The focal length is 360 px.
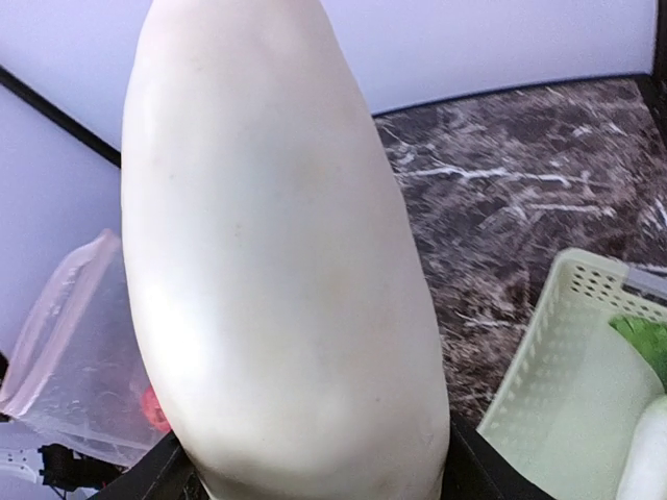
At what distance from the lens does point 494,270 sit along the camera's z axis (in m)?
0.364

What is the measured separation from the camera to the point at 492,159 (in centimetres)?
42.1

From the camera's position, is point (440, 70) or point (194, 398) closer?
point (194, 398)

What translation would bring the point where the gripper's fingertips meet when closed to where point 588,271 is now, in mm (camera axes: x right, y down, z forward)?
(227, -34, 155)

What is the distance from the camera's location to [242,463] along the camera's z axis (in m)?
0.061

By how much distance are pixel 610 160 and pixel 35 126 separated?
3.784 feet

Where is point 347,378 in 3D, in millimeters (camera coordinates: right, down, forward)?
(4, 23, 62)

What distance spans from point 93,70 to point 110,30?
5.45 inches

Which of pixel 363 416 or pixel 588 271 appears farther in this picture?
pixel 588 271

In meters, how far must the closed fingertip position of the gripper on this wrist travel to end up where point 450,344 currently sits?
0.300

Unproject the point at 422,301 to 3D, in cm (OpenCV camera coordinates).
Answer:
(2.1, 1.1, 7.4)

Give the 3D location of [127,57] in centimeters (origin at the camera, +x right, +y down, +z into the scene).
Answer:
(-37.9, -37.3, 54.9)

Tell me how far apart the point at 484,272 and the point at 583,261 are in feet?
0.429

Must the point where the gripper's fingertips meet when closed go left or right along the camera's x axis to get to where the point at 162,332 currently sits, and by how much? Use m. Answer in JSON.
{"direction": "left", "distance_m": 0.031}

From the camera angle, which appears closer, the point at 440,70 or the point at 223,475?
the point at 223,475

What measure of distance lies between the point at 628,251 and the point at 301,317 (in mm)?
396

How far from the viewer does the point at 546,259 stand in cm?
33.5

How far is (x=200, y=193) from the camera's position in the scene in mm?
59

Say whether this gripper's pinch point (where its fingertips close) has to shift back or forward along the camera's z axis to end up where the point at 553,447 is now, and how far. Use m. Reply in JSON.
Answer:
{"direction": "forward", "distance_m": 0.156}

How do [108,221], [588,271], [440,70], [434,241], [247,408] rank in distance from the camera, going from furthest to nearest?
[108,221] → [440,70] → [434,241] → [588,271] → [247,408]

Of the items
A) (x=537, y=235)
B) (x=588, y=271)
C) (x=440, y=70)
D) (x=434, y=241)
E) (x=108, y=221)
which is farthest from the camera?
(x=108, y=221)

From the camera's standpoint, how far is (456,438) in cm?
7.5

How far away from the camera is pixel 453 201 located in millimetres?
427

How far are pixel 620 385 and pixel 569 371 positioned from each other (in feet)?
0.185

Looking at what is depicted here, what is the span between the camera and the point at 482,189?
1.353 ft

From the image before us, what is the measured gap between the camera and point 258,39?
0.061m

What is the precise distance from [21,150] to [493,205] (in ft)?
3.278
